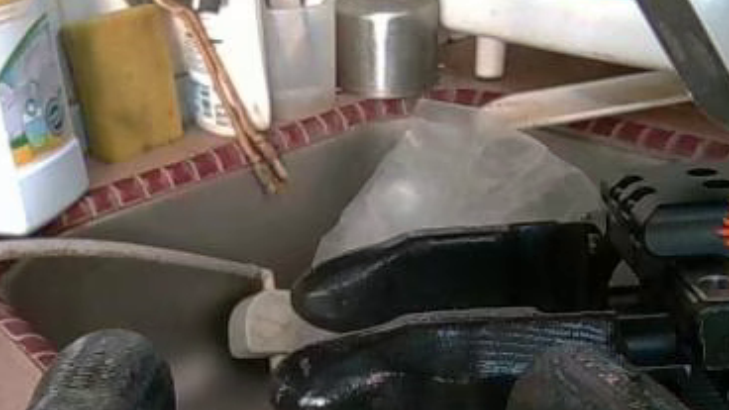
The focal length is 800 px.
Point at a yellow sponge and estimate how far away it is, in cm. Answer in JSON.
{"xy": [117, 52], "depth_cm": 52.1}
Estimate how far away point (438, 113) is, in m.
0.57
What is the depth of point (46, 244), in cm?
44.6
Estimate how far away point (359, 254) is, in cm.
21.4
